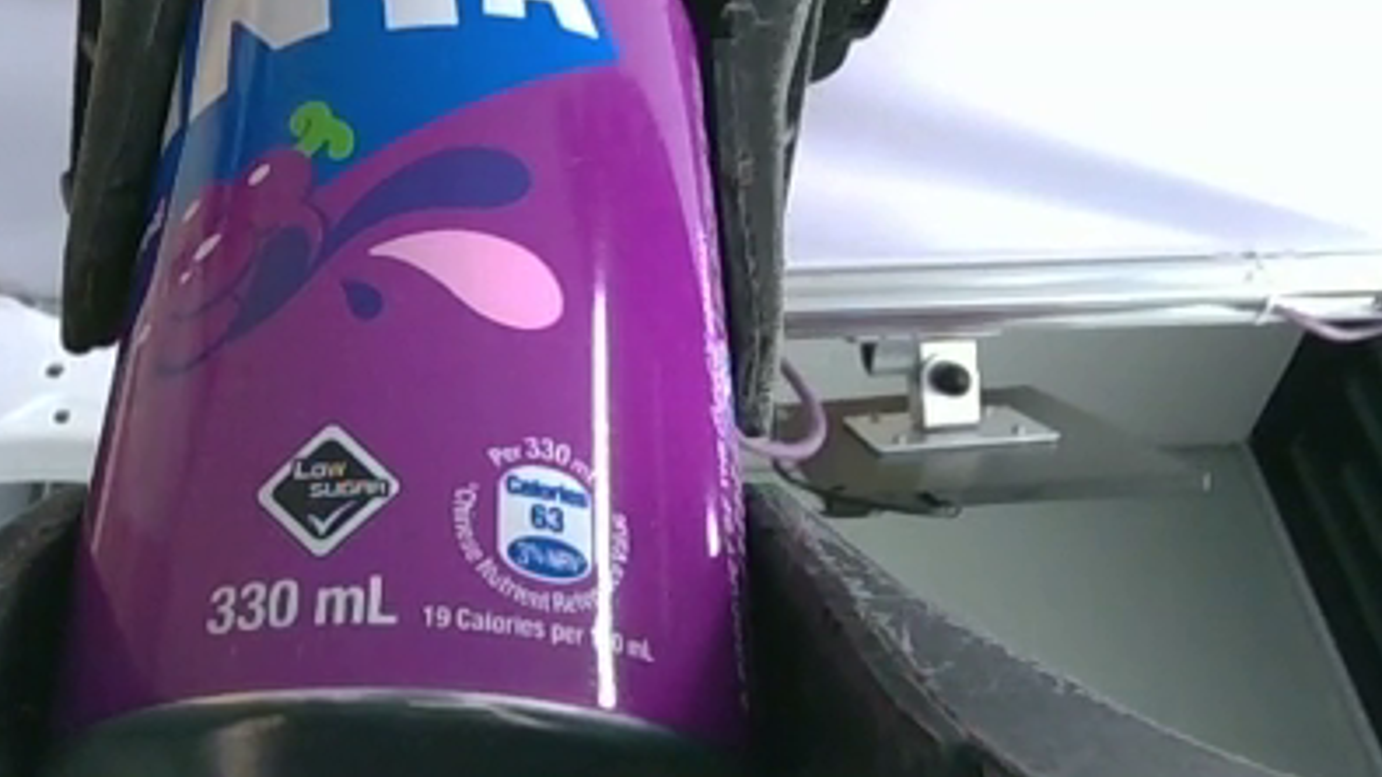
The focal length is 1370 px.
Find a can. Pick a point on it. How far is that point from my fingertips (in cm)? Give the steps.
Where the fingertips would meet: pixel (421, 511), depth ≈ 14.8 cm
Can: pixel (404, 670), depth ≈ 9.8 cm
Forward = object depth − fingertip depth = 9.8 − 14.8 = -5.0 cm
Right of the fingertips ≈ 0.1 cm
Down from the fingertips ≈ 0.3 cm
Total distance = √(forward² + right² + down²) = √((-5.0)² + 0.1² + 0.3²) = 5.0 cm
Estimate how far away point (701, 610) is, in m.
0.11
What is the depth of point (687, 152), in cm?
14.5
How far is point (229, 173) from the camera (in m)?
0.13
